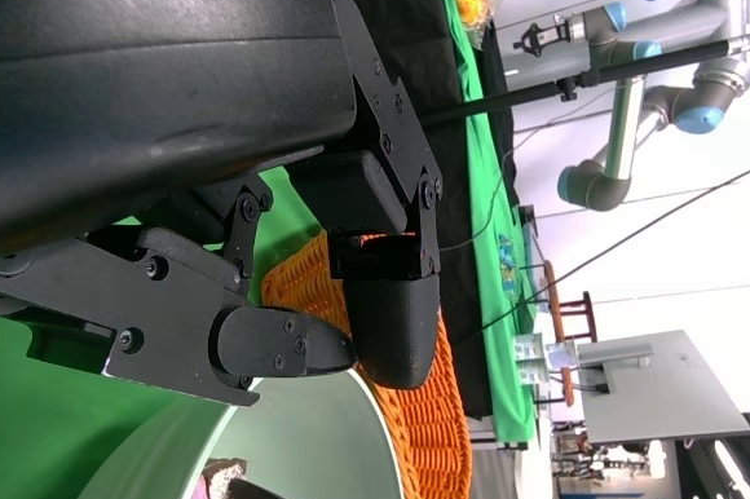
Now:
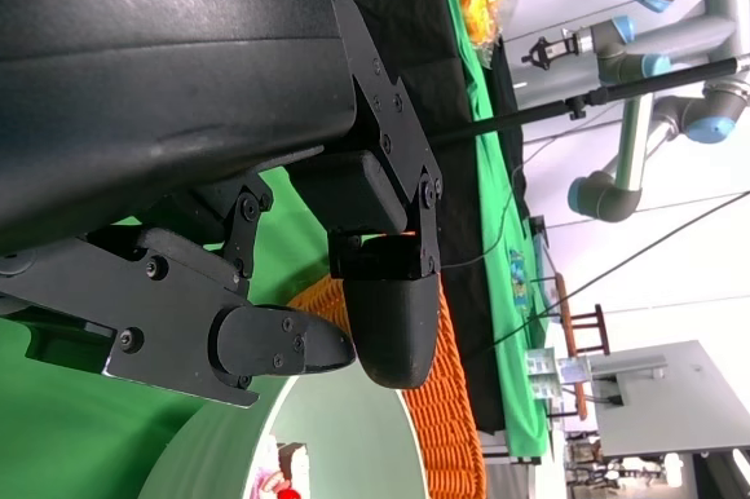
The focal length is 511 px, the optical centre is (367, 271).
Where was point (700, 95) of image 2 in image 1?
[690, 84]
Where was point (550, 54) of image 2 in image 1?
[541, 41]
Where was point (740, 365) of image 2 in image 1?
[724, 356]
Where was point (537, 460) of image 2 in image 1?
[523, 446]
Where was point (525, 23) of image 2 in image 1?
[518, 11]
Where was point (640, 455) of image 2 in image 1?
[625, 444]
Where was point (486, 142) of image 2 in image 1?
[477, 125]
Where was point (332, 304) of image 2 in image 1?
[315, 269]
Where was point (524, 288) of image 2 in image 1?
[512, 274]
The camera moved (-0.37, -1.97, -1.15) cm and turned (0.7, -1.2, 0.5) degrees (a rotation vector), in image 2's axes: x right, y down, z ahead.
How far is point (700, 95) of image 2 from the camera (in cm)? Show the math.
Same point in image 1: (690, 84)
Lens distortion: small
Without the rotation = (690, 84) rotated by (-0.7, 1.2, -0.5) degrees = (702, 86)
Parallax in y = 86 - 95 = -9 px, too small to triangulate
Estimated depth ≈ 153.2 cm
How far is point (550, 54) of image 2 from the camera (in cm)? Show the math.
Same point in image 1: (541, 41)
Lens distortion: small
Without the rotation = (541, 41) rotated by (-0.7, 1.2, -0.5) degrees = (550, 45)
Parallax in y = 45 - 54 = -9 px, too small to triangulate
Estimated depth ≈ 133.2 cm
